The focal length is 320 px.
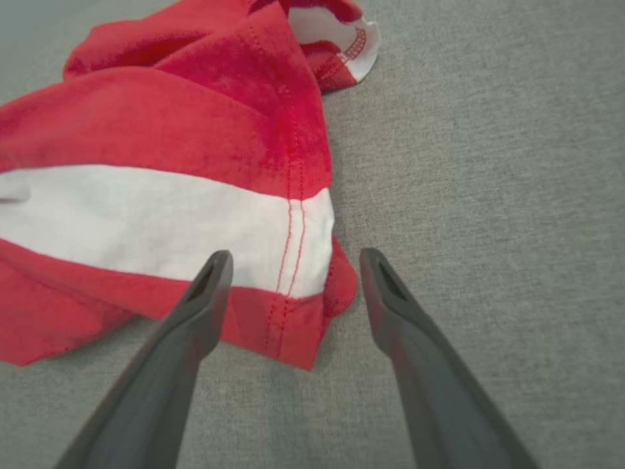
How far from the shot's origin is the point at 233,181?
0.118m

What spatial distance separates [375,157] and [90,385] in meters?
0.174

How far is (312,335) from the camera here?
115 millimetres

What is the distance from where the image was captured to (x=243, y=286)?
0.112 meters

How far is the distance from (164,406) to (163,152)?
87mm

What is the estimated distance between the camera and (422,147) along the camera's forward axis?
0.149 metres

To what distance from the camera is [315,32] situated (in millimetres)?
152

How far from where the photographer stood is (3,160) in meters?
0.117

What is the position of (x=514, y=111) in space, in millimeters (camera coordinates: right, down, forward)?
(88, -54, 147)

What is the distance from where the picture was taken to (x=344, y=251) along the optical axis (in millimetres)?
139

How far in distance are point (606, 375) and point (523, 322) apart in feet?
0.095

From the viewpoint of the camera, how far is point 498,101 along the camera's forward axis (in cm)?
15.0

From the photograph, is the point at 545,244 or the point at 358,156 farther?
the point at 358,156

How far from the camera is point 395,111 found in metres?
0.158

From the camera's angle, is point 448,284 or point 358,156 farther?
point 358,156

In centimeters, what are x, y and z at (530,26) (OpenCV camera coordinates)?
(10.8, -10.3, 16.4)

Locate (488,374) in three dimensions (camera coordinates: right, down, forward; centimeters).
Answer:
(6.1, 4.9, 11.7)

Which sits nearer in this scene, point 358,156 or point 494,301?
point 494,301

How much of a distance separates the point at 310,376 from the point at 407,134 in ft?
0.374

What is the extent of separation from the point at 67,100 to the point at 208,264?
106mm

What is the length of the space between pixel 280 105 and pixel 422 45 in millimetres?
94
